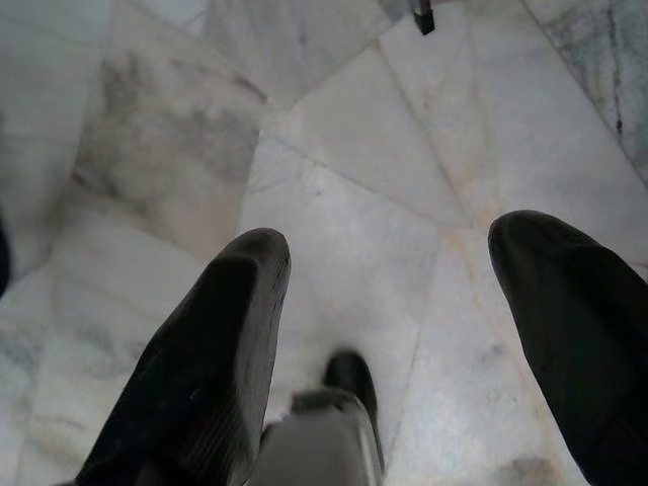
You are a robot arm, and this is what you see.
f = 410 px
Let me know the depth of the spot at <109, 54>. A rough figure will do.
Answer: I'd say 0.73 meters.
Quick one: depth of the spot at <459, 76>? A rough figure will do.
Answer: Looks like 0.66 meters.
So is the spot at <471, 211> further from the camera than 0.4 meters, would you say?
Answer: Yes
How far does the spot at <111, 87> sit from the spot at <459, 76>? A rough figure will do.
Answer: 0.60 meters
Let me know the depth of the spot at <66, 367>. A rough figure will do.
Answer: Roughly 0.68 meters from the viewpoint.
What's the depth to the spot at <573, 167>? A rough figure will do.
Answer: It's roughly 0.64 meters from the lens.
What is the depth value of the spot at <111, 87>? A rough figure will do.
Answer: Around 0.72 meters.
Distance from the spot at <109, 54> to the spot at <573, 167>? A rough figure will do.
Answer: 0.81 meters
